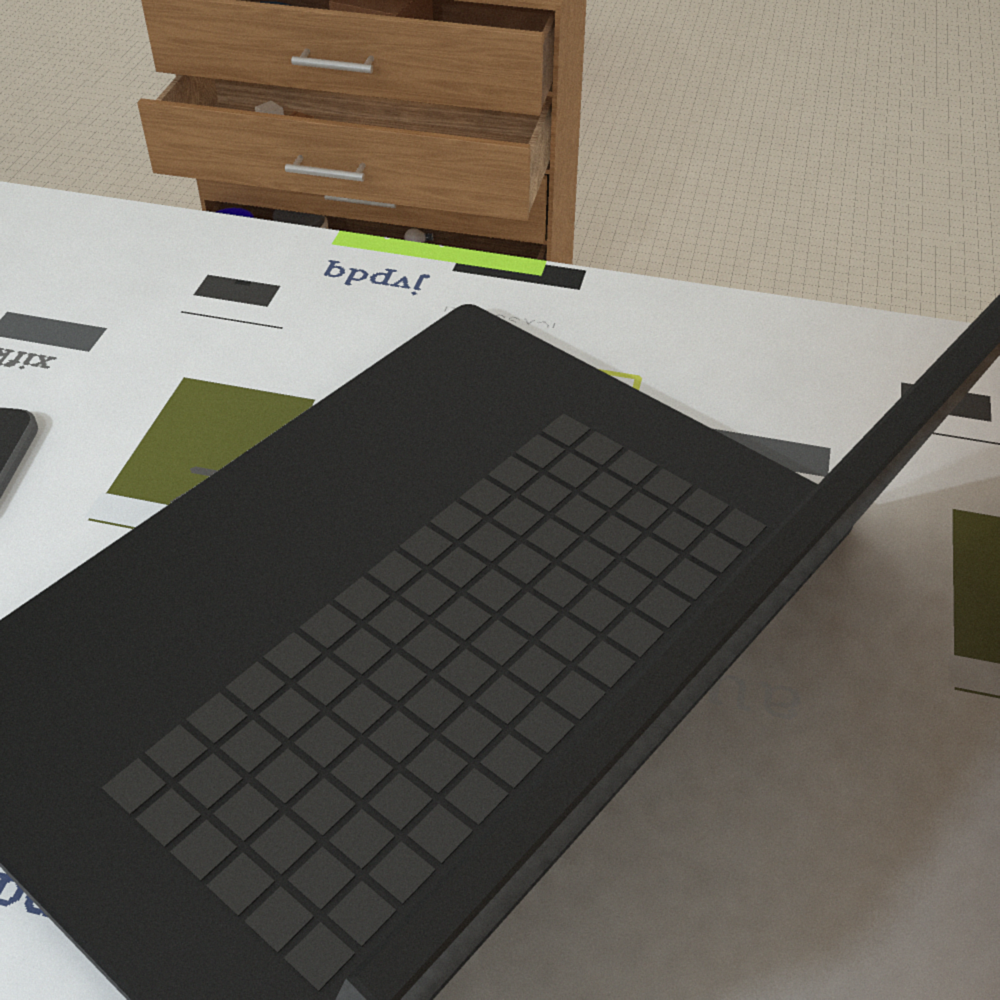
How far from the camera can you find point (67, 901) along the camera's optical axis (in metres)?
0.403

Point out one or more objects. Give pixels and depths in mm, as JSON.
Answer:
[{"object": "laptop", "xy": [398, 662], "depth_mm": 471}]

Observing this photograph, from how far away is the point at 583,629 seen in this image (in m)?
0.482

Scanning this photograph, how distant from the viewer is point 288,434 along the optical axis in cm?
56.3

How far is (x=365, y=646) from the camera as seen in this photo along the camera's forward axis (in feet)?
1.561

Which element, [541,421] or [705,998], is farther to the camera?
[541,421]

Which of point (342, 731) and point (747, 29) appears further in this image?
point (747, 29)

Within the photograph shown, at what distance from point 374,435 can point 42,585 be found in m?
0.158

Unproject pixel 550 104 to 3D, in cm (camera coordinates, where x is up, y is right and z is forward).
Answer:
(56.0, 7.1, 172.6)

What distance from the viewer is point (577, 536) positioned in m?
0.517

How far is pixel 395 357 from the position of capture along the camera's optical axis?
60.2 centimetres

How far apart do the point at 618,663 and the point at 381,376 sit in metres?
0.201

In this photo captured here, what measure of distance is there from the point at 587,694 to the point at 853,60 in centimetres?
271.9

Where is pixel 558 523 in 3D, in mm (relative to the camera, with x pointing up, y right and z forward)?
(-10, 25, 522)

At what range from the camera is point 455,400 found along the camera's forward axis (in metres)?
0.580

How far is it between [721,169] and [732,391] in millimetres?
2010

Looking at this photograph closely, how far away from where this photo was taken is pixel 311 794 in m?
0.430

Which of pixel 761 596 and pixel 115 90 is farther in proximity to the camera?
pixel 115 90
